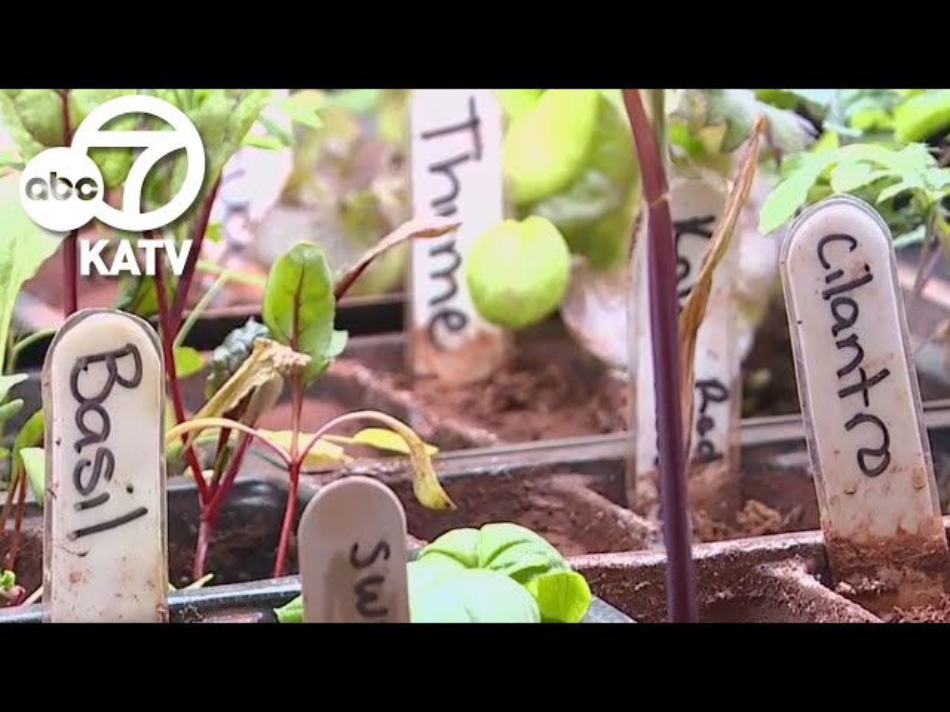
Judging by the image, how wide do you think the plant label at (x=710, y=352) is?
roughly 0.021 meters
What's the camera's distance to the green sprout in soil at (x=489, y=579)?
roughly 0.373 meters
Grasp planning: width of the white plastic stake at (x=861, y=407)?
roughly 0.020 meters
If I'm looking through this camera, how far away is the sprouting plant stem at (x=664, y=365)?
roughly 0.398 meters
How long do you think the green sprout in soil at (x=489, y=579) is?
roughly 0.052 meters
